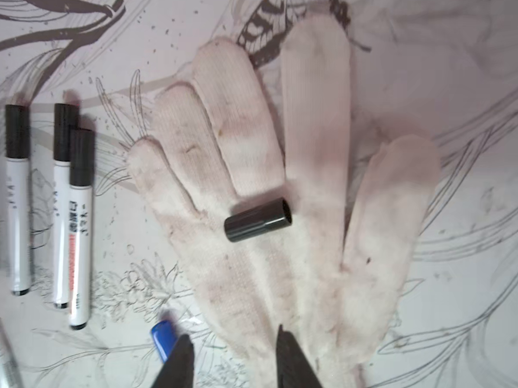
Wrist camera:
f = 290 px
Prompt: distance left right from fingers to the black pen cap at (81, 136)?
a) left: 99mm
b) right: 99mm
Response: a) left: 99mm

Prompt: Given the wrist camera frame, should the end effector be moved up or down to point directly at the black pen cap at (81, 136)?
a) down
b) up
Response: b) up

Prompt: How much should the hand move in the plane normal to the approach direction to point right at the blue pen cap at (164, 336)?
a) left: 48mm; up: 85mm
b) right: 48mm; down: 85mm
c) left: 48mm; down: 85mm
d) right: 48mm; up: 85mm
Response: c) left: 48mm; down: 85mm

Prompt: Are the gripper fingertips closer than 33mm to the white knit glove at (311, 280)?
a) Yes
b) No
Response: b) No

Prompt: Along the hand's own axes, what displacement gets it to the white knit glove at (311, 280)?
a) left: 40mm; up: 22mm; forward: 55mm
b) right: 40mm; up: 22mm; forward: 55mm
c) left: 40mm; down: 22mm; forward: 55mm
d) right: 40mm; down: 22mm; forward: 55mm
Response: d) right: 40mm; down: 22mm; forward: 55mm

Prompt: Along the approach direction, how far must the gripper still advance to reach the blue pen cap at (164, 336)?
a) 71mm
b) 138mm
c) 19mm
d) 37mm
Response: a) 71mm

